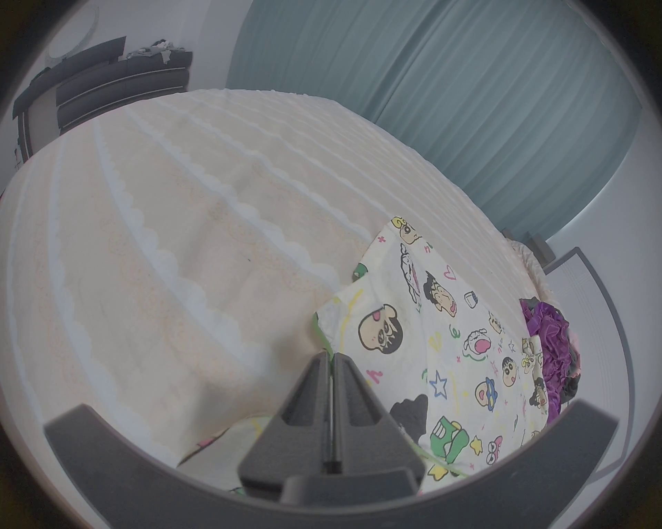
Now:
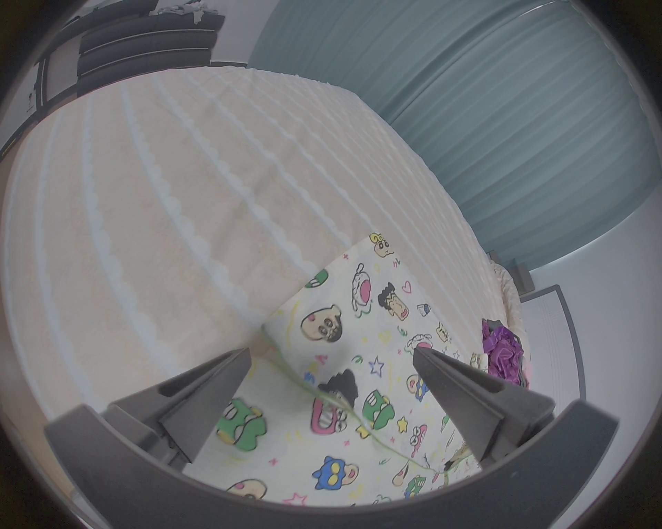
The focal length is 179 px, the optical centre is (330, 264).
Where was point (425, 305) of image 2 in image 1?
[472, 292]
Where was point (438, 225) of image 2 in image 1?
[451, 208]
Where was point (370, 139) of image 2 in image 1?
[360, 135]
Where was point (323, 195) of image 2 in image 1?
[324, 185]
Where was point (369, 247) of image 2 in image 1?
[392, 236]
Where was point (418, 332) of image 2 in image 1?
[471, 328]
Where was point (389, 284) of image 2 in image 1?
[427, 273]
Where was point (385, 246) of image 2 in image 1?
[412, 229]
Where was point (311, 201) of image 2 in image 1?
[310, 192]
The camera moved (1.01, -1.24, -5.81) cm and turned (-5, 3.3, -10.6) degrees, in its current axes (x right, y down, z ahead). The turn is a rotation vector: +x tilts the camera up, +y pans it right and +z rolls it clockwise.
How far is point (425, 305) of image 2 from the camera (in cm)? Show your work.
Match in image 1: (472, 292)
Lens distortion: too large to triangulate
Depth ≈ 29.1 cm
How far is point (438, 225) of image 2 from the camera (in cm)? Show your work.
Match in image 1: (451, 208)
Lens distortion: too large to triangulate
Depth ≈ 52.2 cm
